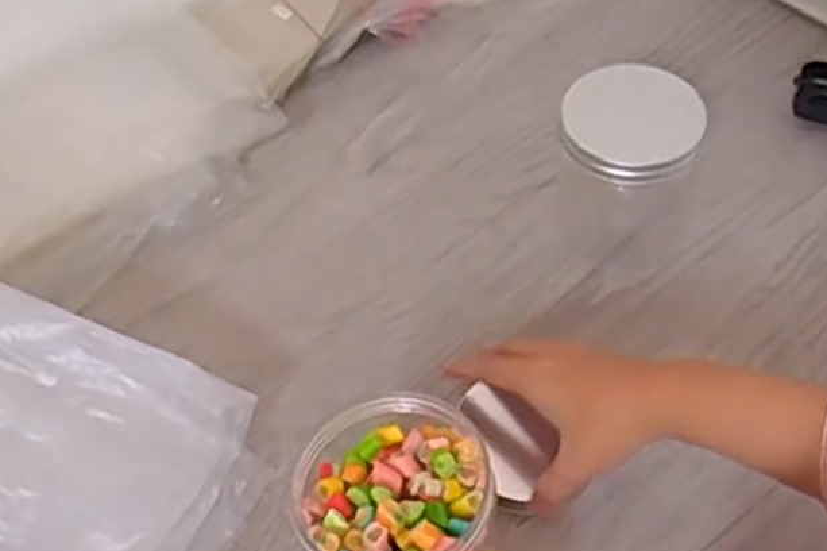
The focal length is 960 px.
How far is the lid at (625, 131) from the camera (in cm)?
58.4
